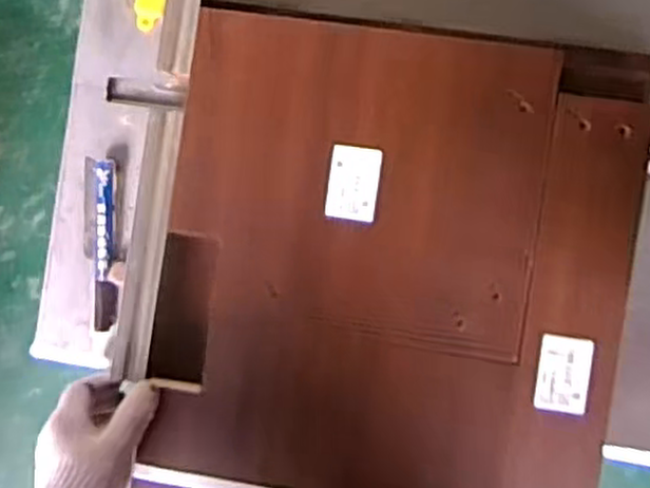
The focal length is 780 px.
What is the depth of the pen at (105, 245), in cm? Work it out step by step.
Opposite edges: (105, 159), (106, 330)
Actual span across the line of sight: about 16.2 cm
Apparent span = sqrt((106 - 105)^2 + (330 - 159)^2) = 171 px
Depth = focal length * actual span / apparent span = 780 * 16.2 / 171 = 73.9 cm
